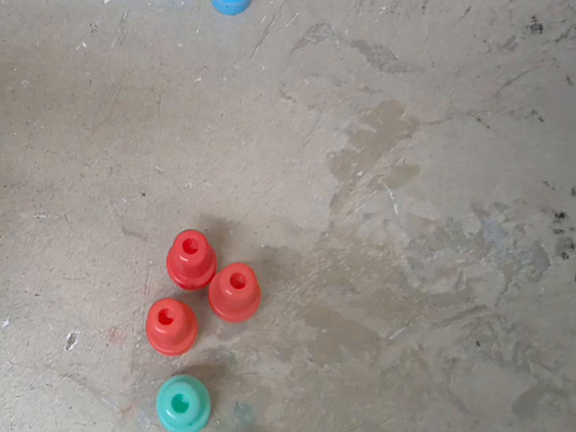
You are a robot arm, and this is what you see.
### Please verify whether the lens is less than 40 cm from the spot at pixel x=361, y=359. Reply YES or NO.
YES

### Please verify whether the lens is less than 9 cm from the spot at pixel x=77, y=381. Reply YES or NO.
NO

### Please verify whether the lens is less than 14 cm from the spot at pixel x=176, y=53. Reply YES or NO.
NO

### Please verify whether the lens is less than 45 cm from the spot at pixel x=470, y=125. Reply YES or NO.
YES

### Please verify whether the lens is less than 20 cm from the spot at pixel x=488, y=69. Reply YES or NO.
NO

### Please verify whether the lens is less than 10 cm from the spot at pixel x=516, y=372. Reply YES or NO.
NO

